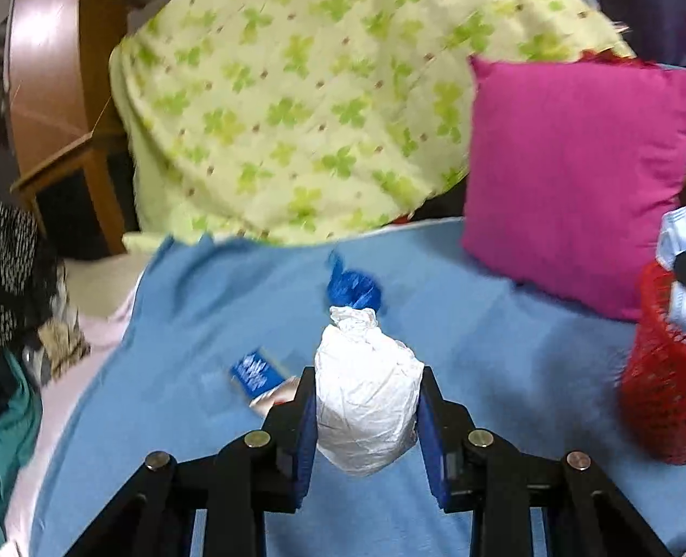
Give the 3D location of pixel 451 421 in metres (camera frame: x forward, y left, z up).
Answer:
(0.080, -0.028, -0.038)

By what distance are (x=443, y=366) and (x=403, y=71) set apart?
2.418ft

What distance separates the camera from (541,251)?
1.345 ft

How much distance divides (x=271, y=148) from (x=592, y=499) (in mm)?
1001

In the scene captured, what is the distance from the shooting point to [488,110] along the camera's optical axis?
437 millimetres

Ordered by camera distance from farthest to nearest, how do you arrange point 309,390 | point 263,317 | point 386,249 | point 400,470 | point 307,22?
point 307,22, point 386,249, point 263,317, point 400,470, point 309,390

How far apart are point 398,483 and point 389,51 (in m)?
0.953

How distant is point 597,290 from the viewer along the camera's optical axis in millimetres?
358

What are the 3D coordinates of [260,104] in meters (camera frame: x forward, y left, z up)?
(0.877, 0.252, 0.518)

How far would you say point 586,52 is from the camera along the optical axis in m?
0.358

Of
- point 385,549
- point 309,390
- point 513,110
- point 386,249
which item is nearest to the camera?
point 309,390

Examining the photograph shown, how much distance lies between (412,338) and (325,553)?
0.920ft

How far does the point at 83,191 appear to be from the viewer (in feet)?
2.514

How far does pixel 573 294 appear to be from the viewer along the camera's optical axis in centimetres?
39.8

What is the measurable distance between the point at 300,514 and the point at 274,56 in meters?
1.074

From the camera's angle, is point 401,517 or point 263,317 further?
point 263,317

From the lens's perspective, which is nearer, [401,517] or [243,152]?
[401,517]

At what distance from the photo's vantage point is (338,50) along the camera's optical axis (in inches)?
32.96

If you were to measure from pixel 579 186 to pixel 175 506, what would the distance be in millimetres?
464

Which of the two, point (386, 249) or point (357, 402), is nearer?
point (357, 402)

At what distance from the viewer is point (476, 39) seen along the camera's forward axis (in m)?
0.545

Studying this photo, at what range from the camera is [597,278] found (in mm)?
346

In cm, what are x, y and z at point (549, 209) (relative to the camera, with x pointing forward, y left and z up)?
(37.8, -27.4, 9.6)
